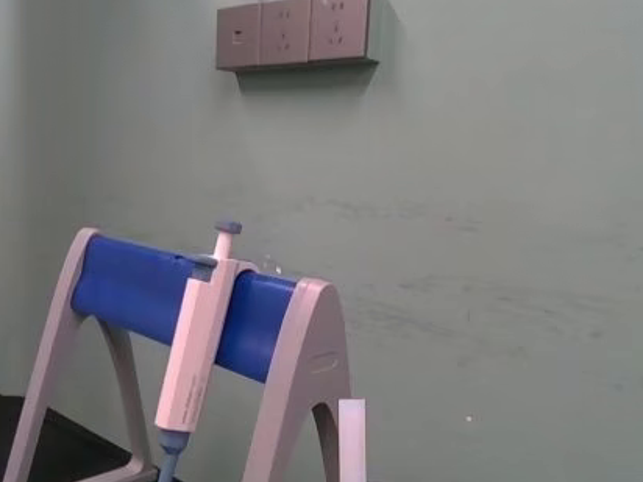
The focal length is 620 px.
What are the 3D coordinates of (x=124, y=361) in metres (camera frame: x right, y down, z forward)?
(-0.201, 0.122, 0.615)

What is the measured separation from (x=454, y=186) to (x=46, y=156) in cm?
88.6

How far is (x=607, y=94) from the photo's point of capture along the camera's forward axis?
635 mm

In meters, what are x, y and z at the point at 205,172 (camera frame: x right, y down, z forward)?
(-0.184, -0.107, 0.978)

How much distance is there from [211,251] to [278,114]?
9.63 inches

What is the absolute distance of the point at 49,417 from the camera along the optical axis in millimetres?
771

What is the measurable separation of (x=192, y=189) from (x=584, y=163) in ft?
1.950

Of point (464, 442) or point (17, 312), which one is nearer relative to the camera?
point (464, 442)

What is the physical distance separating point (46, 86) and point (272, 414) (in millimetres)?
1091

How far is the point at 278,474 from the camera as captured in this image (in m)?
0.371

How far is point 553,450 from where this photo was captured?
67.1 centimetres

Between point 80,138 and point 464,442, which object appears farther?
point 80,138

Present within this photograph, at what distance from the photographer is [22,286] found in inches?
52.36

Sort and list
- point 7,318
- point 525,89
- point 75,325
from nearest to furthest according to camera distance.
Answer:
1. point 75,325
2. point 525,89
3. point 7,318

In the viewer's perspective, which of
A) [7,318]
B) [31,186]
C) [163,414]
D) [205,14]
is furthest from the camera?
[7,318]

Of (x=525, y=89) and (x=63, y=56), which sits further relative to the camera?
(x=63, y=56)

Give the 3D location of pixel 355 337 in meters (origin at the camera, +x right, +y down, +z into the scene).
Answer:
(0.045, 0.131, 0.823)

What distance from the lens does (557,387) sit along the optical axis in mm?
668

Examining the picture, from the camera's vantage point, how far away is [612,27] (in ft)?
2.073

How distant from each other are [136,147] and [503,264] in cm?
67.5

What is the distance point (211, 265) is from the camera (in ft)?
1.337

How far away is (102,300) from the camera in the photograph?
0.525 meters

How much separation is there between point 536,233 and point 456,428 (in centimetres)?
25.5
